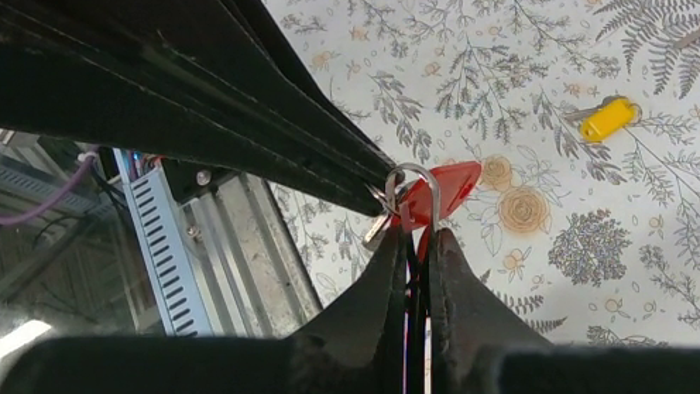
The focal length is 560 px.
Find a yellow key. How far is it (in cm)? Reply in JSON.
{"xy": [621, 112], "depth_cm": 45.4}
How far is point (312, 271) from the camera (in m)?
0.466
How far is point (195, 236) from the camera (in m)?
0.503
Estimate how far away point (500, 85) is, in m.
0.492
